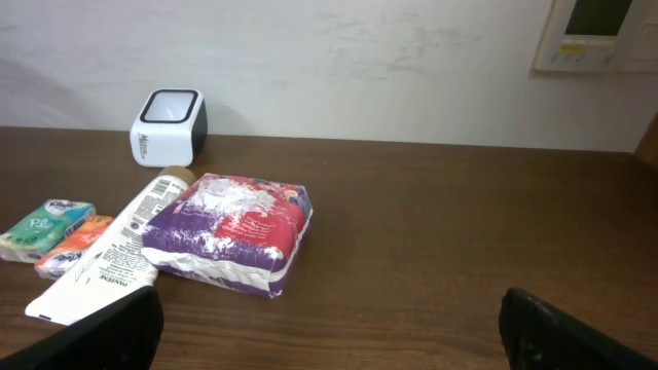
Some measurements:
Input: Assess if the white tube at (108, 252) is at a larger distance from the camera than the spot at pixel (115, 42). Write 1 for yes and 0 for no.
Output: 0
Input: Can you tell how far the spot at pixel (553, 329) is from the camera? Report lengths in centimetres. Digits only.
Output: 7.2
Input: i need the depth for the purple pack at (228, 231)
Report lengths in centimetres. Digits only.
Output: 28.3
